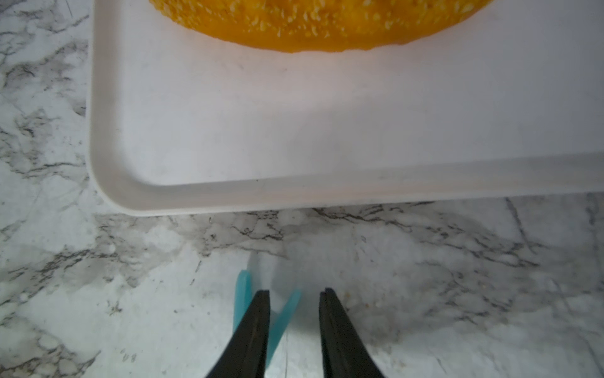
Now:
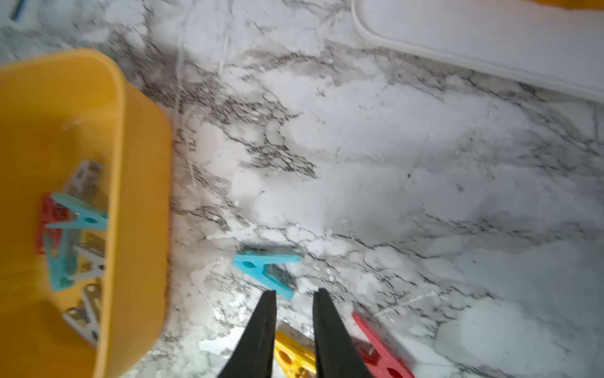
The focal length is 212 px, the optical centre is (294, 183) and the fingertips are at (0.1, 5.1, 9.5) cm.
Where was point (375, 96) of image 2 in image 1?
[191, 283]
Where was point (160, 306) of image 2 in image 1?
out of view
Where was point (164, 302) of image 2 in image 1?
out of view
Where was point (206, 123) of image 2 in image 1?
out of view
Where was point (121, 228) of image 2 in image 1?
out of view
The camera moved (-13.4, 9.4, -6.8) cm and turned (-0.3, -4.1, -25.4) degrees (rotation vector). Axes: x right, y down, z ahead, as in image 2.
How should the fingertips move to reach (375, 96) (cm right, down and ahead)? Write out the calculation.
In image 1: (191, 283)
Lens distortion: small
With the camera's turn undone = (191, 283) rotated by (0.3, 4.1, 25.4) degrees = (178, 230)
Shift in x = 178 − 375 = -197 px
Pixels from centre = 178 − 294 = -116 px
Depth = (focal length × move right − pixels from centre × move ahead) / shift = (212 × (-13.4) − (-116) × (-6.8)) / (-197) = (-2840.8 − 788.8) / (-197) = -3629.6 / (-197) = 18.4 cm
Right of the camera ≈ 7.1 cm
Down from the camera ≈ -7.0 cm
From the fingertips = (right, down, depth) − fingertips = (7.1, -7.0, 18.4) − (0.1, 5.1, 9.5) = (7.0, -12.1, 8.9) cm
Is that point where the fingertips would close? no
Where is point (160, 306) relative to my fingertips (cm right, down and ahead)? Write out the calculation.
In image 1: out of view, so can't triangulate
Estimated depth ≈ 17.6 cm
Right of the camera ≈ -11.1 cm
Down from the camera ≈ 9.6 cm
From the fingertips = (right, down, depth) − fingertips = (-11.1, 9.6, 17.6) − (0.1, 5.1, 9.5) = (-11.2, 4.5, 8.1) cm
Is that point where the fingertips would close? no
